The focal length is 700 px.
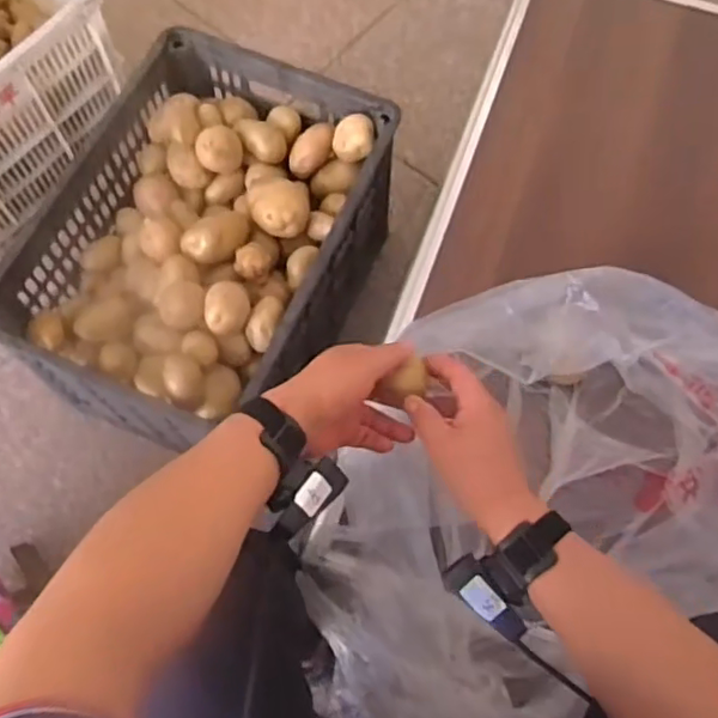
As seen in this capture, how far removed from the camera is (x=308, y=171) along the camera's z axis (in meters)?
0.945

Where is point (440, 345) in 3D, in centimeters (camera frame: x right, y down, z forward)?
(7.8, -1.3, 66.8)

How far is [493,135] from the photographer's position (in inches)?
36.00

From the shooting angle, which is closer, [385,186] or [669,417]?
[669,417]

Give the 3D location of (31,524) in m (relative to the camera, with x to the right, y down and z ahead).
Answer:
(-0.460, 0.233, 0.984)

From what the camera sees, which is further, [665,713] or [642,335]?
[642,335]

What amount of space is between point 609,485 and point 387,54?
0.915 m

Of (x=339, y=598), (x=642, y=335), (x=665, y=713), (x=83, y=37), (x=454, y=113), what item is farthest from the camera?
(x=454, y=113)

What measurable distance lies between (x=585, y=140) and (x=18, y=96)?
0.793 meters

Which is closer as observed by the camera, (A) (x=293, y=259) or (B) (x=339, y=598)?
(B) (x=339, y=598)

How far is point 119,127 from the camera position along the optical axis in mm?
911

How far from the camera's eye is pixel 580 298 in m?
0.636

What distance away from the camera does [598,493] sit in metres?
0.736

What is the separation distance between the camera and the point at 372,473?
0.687 metres

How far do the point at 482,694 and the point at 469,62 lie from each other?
1.073 m

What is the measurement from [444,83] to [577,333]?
0.783 m

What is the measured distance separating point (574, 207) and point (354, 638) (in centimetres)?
56.5

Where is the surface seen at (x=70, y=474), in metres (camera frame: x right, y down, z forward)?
(-0.413, 0.165, 1.002)

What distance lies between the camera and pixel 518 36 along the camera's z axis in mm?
986

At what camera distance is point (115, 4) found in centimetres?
134.2

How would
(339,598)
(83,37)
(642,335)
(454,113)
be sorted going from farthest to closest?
(454,113) > (83,37) > (339,598) > (642,335)

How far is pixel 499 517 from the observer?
52.4 cm

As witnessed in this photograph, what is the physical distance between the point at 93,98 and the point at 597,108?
2.558ft
